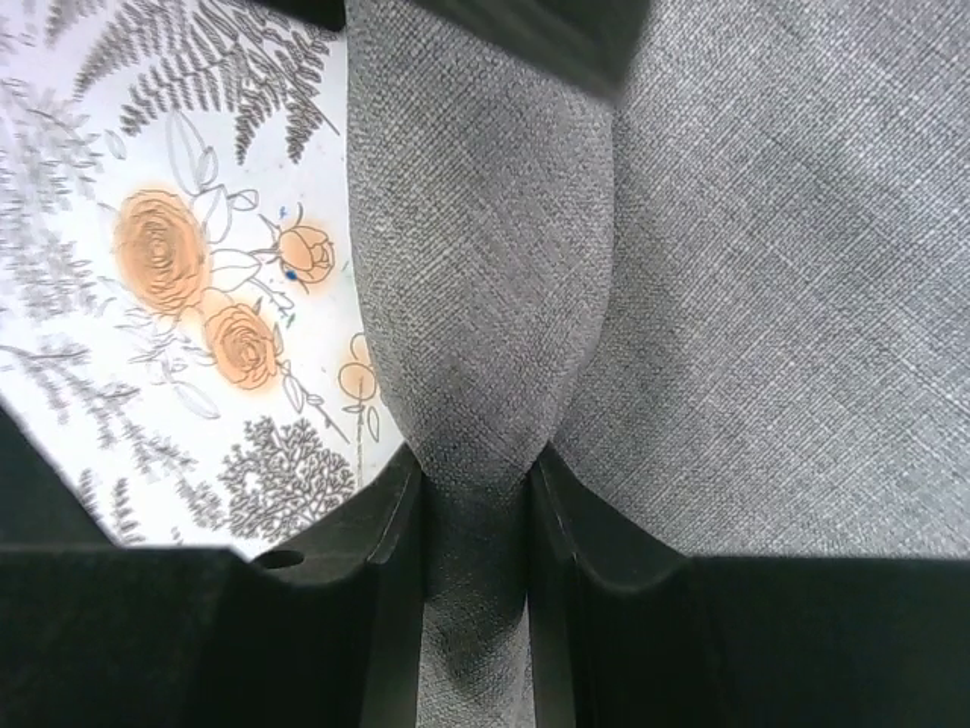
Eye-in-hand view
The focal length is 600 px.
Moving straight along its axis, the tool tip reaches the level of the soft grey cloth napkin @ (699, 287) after 0.7 inches.
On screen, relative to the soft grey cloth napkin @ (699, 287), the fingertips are lower.
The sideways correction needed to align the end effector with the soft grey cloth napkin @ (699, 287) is 1.9 inches right.
